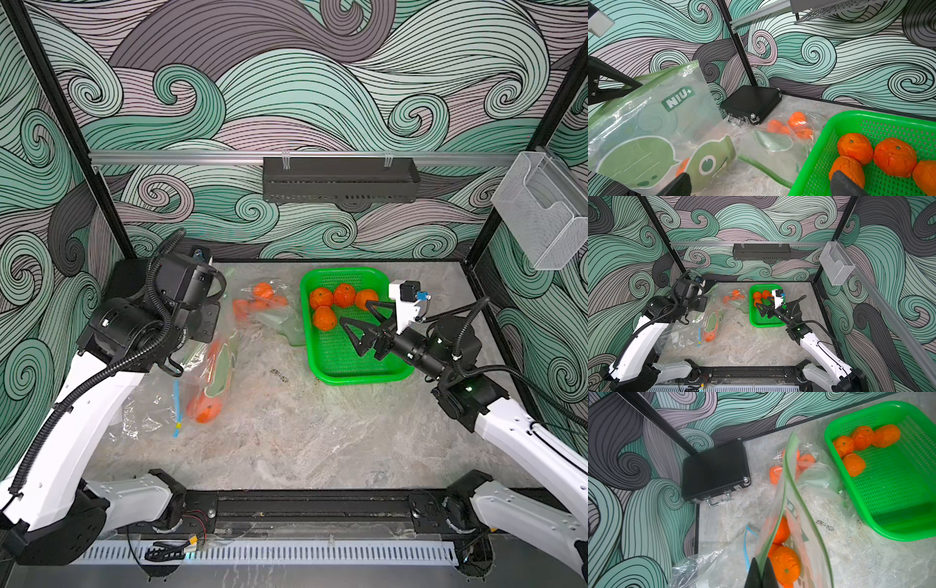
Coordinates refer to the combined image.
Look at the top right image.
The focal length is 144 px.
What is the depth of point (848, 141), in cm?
35.8
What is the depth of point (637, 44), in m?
0.572
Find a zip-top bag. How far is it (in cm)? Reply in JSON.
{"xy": [644, 130], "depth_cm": 25.7}
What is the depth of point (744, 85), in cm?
88.7
